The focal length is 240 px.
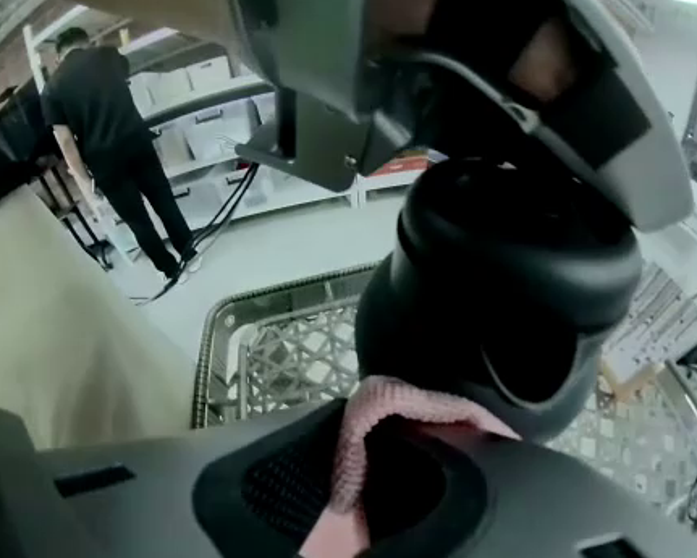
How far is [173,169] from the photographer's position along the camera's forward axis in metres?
1.310

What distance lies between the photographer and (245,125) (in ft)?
4.179

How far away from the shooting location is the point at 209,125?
3.890 ft

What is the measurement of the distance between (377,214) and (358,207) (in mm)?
178

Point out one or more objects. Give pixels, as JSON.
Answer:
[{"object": "black kettle", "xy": [505, 285]}, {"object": "pink cloth", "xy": [379, 398]}]

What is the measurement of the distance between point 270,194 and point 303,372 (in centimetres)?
162.3

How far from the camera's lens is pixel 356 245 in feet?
5.303

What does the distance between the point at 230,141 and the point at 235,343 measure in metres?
1.458

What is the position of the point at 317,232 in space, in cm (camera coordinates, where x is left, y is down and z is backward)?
(22.3, -34.0, -173.0)

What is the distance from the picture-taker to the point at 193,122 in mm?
1138

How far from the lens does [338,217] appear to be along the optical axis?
1.823 m

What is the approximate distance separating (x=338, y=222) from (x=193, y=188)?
3.460 ft

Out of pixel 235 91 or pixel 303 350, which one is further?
pixel 235 91

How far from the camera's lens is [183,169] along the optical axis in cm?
132.3

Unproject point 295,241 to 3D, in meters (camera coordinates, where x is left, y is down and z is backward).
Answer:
(0.378, -0.264, -1.686)

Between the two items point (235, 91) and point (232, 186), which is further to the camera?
point (232, 186)

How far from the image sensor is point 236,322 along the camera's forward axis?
12.89 inches
